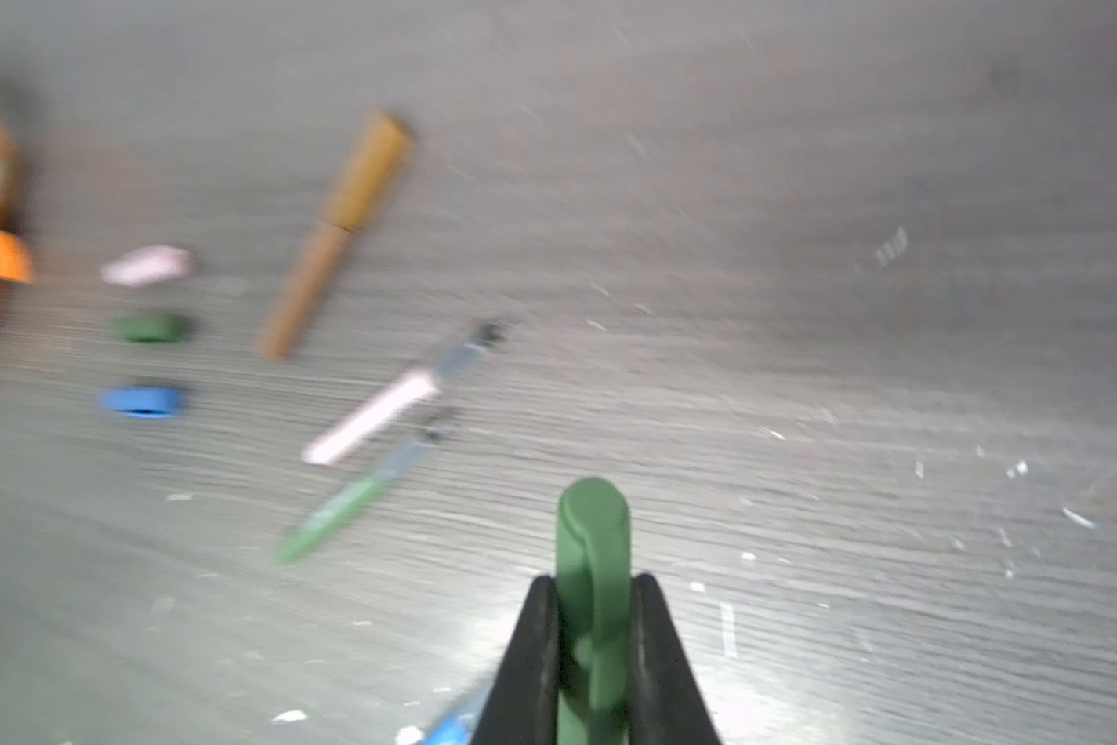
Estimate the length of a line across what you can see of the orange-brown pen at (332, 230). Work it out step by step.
Real size ≈ 14.6 cm
Edge pixels: (259, 349), (399, 124)
Size in the image = √((399 − 259)² + (349 − 124)²) = 265 px
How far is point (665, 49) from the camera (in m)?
0.219
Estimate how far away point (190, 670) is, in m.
0.294
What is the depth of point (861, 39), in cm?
19.0
